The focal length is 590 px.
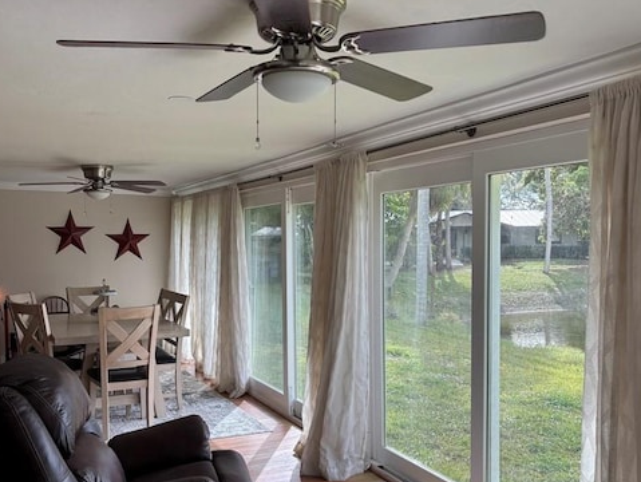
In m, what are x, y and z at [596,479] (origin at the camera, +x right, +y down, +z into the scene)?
(1.05, 0.92, 2.30)

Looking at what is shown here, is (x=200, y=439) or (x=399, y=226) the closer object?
(x=200, y=439)

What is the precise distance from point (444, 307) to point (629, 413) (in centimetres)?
136

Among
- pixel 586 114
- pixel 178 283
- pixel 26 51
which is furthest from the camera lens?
pixel 178 283

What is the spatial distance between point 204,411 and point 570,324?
140 inches

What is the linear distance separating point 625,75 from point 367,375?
2.35 metres

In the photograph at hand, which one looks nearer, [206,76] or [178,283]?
[206,76]

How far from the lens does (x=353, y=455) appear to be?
12.6ft

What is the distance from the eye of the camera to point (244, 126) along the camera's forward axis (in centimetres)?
369

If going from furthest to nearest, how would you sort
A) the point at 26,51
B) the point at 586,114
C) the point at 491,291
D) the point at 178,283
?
1. the point at 178,283
2. the point at 491,291
3. the point at 586,114
4. the point at 26,51

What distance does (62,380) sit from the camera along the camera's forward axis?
236 cm

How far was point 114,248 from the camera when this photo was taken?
7.58 meters

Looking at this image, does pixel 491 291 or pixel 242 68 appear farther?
pixel 491 291

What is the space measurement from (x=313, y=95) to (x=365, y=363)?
250 centimetres

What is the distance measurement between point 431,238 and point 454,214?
0.83 ft

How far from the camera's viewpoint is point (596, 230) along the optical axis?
7.84 feet

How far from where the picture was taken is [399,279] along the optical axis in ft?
12.6

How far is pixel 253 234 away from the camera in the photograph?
19.5 ft

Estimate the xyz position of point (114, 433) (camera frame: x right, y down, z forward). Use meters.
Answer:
(-1.66, 1.55, 4.59)

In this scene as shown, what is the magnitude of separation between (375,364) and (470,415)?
86cm

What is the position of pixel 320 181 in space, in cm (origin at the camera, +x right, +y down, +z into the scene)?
(0, -43, 424)

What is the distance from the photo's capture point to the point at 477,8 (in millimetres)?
1882

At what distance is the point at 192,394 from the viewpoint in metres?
5.83
